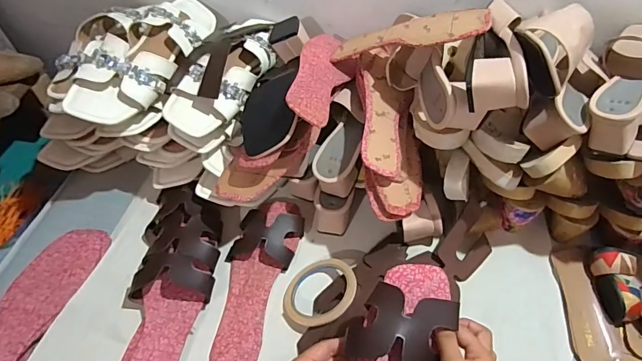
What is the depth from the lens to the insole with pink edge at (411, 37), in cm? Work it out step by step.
Edges: (338, 48), (491, 22)
Physical size parallel to the image plane: about 21.1 cm
Size in the image = sqrt((491 - 338)^2 + (48 - 22)^2) = 155 px
Focal length: about 420 px
Distance from the camera = focal length * physical size / size in the image = 420 * 21.1 / 155 = 57.2 cm
